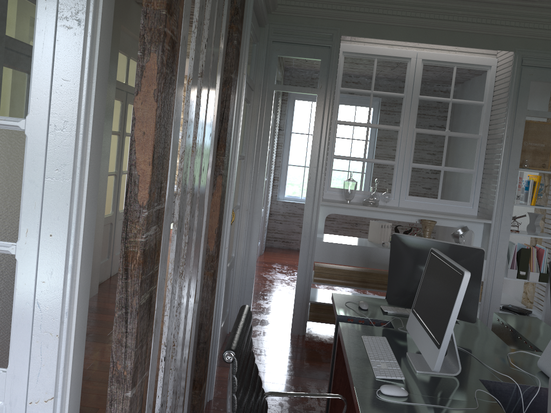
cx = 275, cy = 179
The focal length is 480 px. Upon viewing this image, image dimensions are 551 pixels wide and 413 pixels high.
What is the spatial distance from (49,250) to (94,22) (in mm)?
784

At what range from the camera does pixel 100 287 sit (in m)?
4.95

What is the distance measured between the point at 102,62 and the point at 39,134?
32cm

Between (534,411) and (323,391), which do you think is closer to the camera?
(534,411)

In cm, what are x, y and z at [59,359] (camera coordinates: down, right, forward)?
(62, -75, 165)

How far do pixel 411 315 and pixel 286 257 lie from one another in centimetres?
509

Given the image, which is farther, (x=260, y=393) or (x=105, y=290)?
(x=105, y=290)

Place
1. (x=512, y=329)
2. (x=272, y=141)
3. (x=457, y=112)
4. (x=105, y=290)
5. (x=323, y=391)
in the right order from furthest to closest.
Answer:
(x=272, y=141) → (x=105, y=290) → (x=457, y=112) → (x=323, y=391) → (x=512, y=329)

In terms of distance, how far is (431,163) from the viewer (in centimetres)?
448

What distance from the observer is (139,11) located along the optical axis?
508 centimetres

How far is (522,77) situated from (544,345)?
2.42 meters

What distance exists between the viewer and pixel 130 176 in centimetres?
132

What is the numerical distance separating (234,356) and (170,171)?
676 millimetres

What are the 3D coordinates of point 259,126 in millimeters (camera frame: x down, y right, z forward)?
(-466, -144, 4167)

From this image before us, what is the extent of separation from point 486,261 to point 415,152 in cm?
114

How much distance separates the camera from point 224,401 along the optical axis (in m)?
3.00

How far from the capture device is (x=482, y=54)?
175 inches

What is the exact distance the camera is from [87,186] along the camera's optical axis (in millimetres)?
1644

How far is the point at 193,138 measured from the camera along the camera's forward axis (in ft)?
6.68

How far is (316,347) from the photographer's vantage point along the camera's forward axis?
402 centimetres

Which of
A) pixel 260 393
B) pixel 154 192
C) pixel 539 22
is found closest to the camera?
pixel 154 192

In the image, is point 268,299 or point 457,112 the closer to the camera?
point 457,112

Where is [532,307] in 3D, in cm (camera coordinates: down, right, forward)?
(125, 250, 463)
